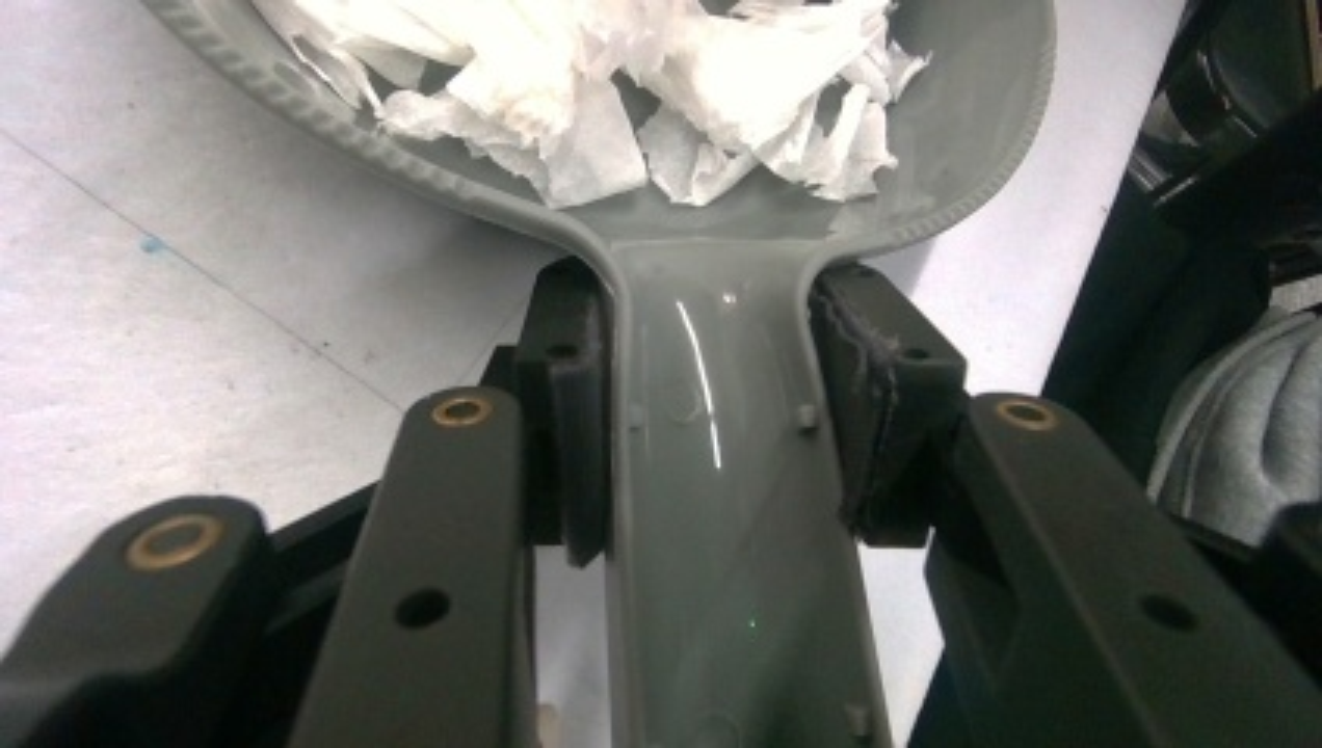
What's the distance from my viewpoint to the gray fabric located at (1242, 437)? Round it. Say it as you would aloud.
twenty-four centimetres

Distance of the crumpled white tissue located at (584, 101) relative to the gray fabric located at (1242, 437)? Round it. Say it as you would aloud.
twenty-six centimetres

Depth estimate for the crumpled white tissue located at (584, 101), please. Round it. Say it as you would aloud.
thirteen centimetres

